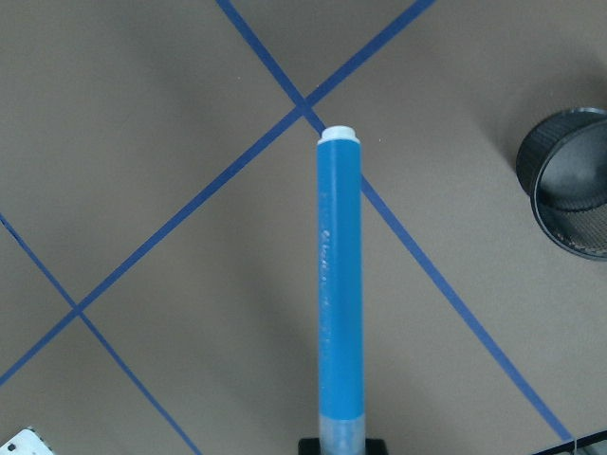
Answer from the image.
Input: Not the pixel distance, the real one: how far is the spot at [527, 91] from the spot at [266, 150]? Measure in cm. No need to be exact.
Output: 23 cm
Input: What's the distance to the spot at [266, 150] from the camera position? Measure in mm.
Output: 423 mm
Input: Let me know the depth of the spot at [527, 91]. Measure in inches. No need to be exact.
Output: 13 in
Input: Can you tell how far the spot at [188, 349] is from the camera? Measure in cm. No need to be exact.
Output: 54 cm
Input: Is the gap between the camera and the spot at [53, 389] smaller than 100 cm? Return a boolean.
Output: True
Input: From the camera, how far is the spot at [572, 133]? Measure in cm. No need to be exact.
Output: 26 cm
